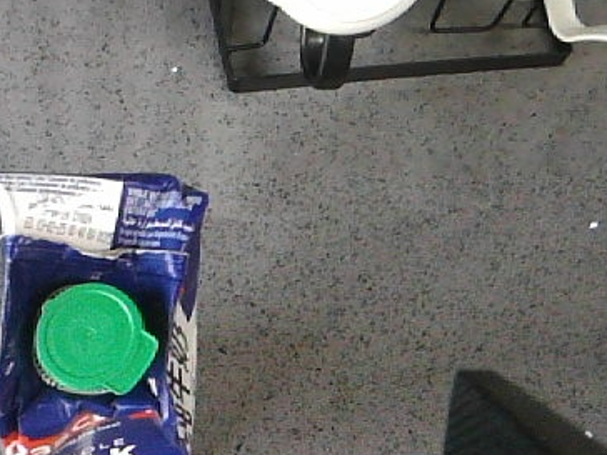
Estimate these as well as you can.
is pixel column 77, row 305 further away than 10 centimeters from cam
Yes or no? yes
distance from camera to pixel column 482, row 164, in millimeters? 522 millimeters.
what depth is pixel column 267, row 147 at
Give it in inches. Around 19.6 inches.
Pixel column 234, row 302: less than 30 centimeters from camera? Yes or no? no
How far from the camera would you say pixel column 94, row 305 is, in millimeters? Somewhere near 233 millimeters.
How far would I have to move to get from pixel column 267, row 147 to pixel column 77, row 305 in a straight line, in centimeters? Looks like 27.7 centimeters.
